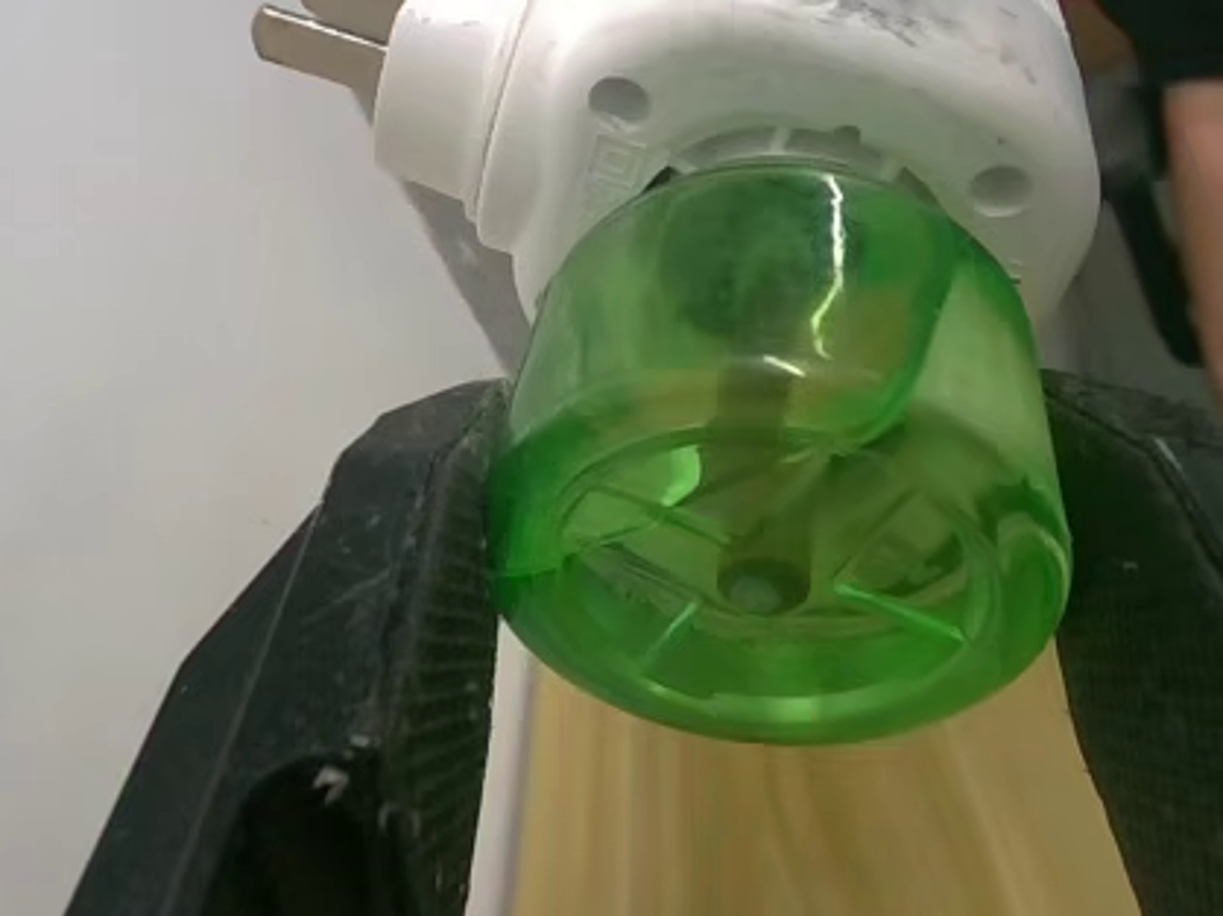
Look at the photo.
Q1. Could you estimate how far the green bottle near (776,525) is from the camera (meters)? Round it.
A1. 0.08

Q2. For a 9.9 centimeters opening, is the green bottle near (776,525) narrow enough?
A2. yes

